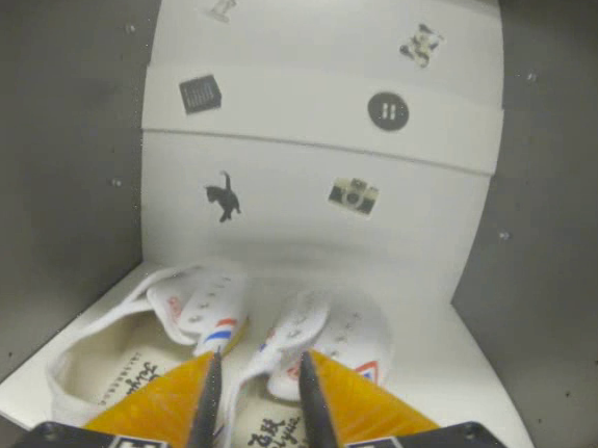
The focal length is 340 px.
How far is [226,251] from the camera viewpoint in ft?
1.11

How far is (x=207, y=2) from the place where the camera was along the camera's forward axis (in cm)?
25.9

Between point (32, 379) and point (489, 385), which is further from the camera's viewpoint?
point (489, 385)

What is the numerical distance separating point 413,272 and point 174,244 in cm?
25.4

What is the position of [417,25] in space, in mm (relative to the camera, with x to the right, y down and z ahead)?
(123, -221, 264)

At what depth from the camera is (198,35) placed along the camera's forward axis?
27.1cm

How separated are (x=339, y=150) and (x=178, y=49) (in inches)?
7.59

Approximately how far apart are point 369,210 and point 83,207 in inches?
9.95

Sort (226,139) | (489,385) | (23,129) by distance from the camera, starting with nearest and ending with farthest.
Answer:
1. (23,129)
2. (489,385)
3. (226,139)

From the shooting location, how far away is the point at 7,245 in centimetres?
14.6

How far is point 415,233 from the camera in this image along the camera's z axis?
0.33m

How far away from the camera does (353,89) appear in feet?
0.94

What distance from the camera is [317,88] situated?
0.944 feet

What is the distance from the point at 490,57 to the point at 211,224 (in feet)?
1.16

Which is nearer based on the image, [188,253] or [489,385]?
[489,385]

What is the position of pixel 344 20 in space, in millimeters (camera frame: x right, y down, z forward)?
(50, -220, 267)

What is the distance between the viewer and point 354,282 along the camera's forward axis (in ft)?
1.15

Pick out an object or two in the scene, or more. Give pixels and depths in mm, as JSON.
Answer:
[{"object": "shoe cabinet", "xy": [477, 364], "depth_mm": 246}, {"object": "white back wall", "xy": [310, 200], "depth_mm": 321}]
